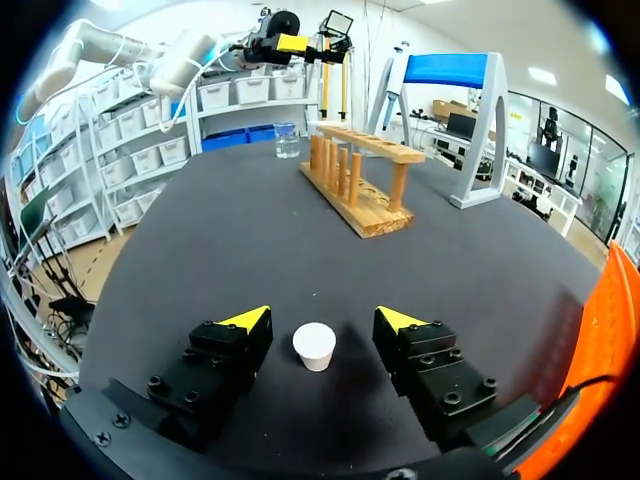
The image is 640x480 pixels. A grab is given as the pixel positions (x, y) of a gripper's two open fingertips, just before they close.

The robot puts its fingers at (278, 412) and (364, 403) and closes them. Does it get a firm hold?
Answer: No

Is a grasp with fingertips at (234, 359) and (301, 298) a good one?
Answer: No

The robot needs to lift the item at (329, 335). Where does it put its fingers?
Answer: [[277, 356], [352, 350]]

